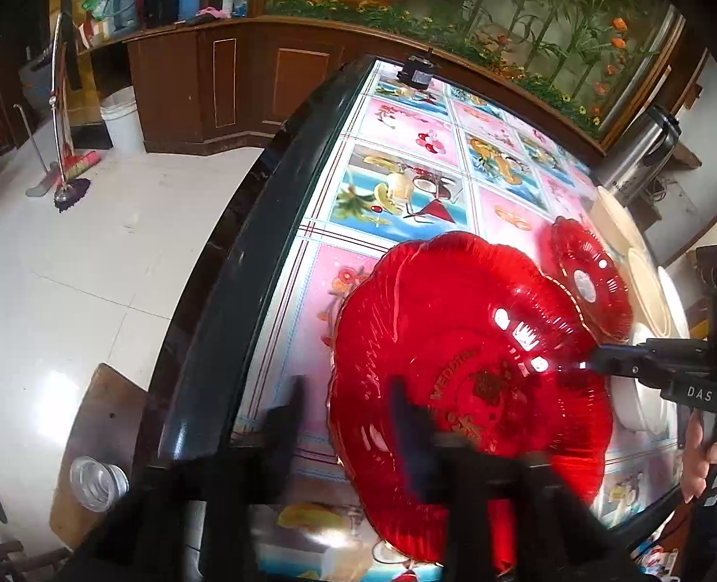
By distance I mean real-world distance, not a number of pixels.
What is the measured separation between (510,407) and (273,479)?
0.165 meters

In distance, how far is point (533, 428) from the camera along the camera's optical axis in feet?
0.527

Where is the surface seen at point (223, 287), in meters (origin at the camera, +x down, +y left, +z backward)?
(-0.003, 0.086, -0.173)

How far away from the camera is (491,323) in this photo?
0.610ft

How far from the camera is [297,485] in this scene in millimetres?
125

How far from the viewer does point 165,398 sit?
0.134m

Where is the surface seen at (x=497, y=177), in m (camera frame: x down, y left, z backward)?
(-0.149, -0.182, -0.334)

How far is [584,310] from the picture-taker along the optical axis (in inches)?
10.02

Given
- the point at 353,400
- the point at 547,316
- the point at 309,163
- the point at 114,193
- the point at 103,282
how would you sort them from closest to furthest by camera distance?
the point at 353,400, the point at 547,316, the point at 309,163, the point at 103,282, the point at 114,193

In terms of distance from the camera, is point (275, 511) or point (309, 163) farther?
point (309, 163)

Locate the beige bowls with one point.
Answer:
(611, 221)

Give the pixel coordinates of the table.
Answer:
[398, 127]

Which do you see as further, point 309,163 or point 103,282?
point 103,282

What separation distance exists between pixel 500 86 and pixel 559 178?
35.73 inches

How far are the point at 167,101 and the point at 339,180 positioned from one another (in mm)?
1413

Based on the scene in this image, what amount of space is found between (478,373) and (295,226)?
0.535 feet

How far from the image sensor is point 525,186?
349 millimetres

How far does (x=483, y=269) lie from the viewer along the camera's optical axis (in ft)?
0.623

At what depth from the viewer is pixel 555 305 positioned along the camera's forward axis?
182 mm
